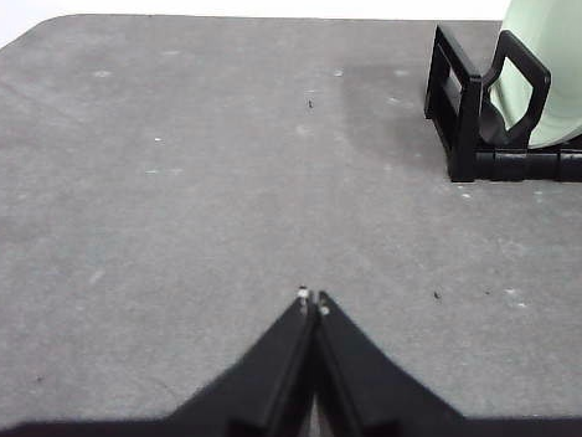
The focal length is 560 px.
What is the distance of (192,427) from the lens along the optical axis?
2.26 inches

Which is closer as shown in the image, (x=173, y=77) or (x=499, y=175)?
(x=499, y=175)

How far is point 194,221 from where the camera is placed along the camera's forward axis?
1.185 ft

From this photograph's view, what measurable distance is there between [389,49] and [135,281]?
1.474 ft

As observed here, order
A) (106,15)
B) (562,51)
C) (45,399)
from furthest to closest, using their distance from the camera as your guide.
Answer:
(106,15) > (562,51) > (45,399)

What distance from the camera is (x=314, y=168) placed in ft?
1.375

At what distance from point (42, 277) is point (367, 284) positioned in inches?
7.02

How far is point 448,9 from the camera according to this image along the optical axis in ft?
2.443

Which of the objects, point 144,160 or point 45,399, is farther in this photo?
point 144,160

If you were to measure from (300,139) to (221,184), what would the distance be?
9.1cm

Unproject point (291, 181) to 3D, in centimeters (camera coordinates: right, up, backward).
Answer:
(0.0, 2.6, -40.2)

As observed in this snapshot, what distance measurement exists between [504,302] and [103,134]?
1.079 ft

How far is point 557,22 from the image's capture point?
437 millimetres

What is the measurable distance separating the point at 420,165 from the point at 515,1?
17.6 centimetres

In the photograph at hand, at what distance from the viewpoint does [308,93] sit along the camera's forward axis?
53.5 centimetres

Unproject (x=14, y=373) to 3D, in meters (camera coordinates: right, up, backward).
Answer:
(-0.125, -0.070, -0.264)

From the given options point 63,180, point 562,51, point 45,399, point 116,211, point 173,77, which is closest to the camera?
point 45,399

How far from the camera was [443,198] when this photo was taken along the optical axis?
1.271 feet

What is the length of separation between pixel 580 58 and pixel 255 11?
465 millimetres

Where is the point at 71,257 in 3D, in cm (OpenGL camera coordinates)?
(-12.6, -2.2, -33.1)

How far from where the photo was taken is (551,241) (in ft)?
1.139

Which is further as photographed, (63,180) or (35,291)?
(63,180)

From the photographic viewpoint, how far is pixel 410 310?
0.975ft
